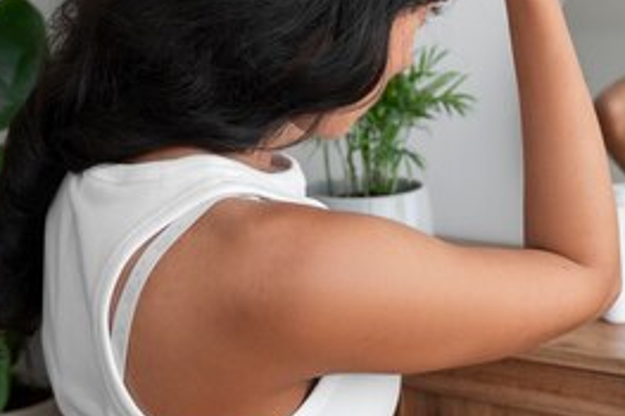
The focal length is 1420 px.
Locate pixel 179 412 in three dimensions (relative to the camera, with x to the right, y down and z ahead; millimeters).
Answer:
(-100, 154, 1096)

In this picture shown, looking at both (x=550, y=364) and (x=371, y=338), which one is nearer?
(x=371, y=338)

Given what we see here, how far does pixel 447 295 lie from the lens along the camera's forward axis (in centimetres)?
107

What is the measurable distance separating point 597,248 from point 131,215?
1.28 feet

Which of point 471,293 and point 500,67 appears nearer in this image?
point 471,293

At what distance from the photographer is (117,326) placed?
3.54 feet

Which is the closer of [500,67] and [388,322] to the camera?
[388,322]

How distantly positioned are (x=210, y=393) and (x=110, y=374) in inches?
3.0

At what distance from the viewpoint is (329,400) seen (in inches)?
44.3

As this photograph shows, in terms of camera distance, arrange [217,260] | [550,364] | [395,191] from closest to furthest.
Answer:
[217,260] → [550,364] → [395,191]

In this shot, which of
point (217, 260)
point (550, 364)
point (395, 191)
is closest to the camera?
point (217, 260)

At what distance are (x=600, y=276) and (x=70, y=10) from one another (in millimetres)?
532

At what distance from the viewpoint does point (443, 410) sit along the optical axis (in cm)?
167

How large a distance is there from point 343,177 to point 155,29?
41.4 inches

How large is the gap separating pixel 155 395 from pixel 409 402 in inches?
25.7

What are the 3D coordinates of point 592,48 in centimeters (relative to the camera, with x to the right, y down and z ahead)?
(38, -22, 191)

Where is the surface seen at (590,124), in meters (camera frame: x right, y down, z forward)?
(0.24, -0.07, 1.20)

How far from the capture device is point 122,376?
3.59 ft

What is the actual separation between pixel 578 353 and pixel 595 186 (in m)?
0.40

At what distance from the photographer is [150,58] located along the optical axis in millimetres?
1081

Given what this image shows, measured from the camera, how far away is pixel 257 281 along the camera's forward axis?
1.01m

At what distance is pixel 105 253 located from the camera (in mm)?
1101

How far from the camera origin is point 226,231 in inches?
40.9
